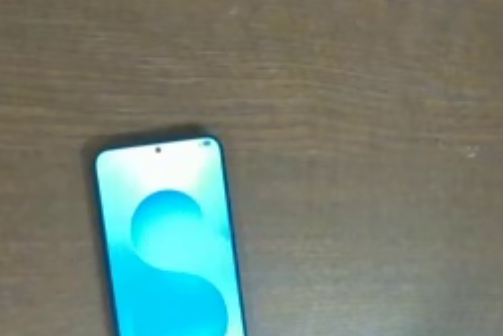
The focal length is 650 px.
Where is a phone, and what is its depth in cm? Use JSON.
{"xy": [158, 177], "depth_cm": 36.2}
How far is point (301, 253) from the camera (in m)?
0.395
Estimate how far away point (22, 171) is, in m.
0.355
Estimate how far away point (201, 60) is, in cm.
37.7
